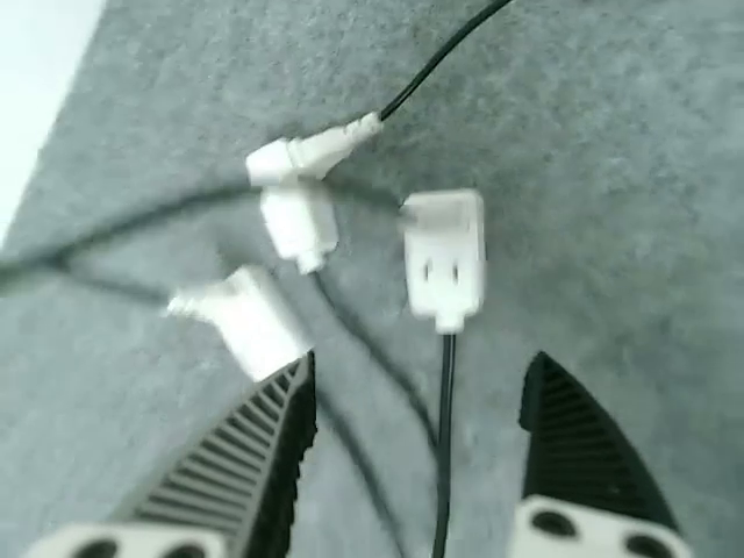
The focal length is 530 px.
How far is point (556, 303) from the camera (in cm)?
19.4
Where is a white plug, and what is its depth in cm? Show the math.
Pixel: (443, 226)
Edges: (442, 192), (449, 332)
Span in pixels = sqrt((449 - 442)**2 + (332 - 192)**2) = 140 px
True span ~ 5.4 cm
Distance from the camera = focal length * true span / span in pixels = 530 * 5.4 / 140 = 20.4 cm
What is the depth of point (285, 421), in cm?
10.0
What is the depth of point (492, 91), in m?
0.187
